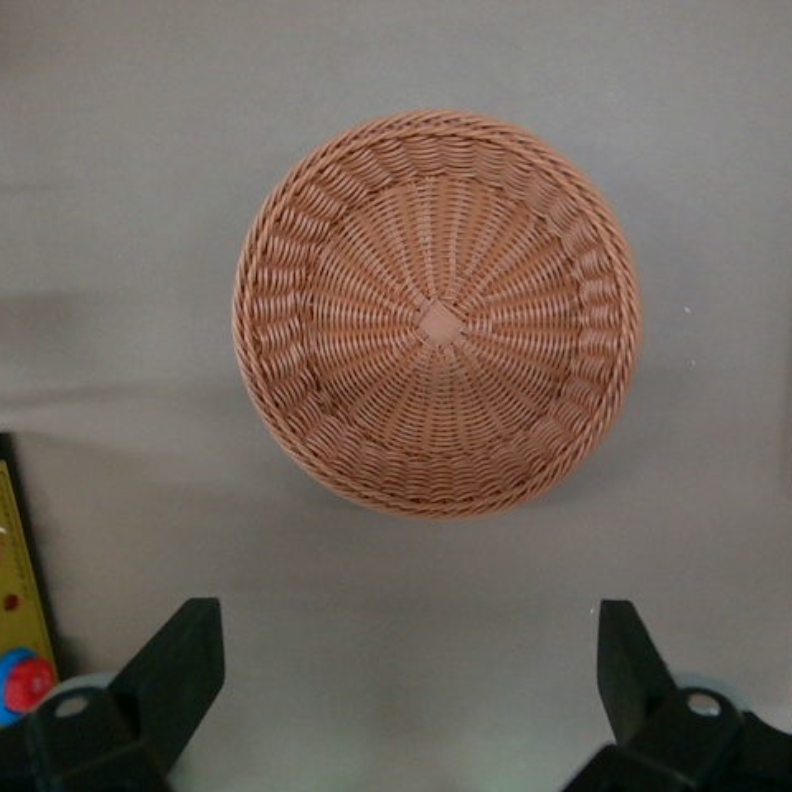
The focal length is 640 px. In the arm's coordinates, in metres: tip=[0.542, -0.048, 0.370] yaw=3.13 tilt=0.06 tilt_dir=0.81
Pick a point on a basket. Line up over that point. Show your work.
Basket: at (434, 309)
Spot straight below the gripper: (462, 376)
Offset right in the image ≈ -0.021 m
Offset up in the image ≈ 0.055 m
Image right, in the arm's axes = (cos(yaw), sin(yaw)) = (cos(3.13), sin(3.13)) = (-1.000, 0.012)
Image up, in the arm's axes = (-sin(yaw), cos(yaw)) = (-0.012, -1.000)
Move = offset right * image right + offset up * image up = -0.021 * (-1.000, 0.012) + 0.055 * (-0.012, -1.000) = (0.020, -0.055) m
Goal = tip + move = (0.542, -0.048) + (0.020, -0.055) = (0.562, -0.103) m
Distance to move = sqrt(0.020^2 + (-0.055)^2) = 0.059 m
Lined up to begin with (within 0.02 m)? 0.059 >= 0.02, so no
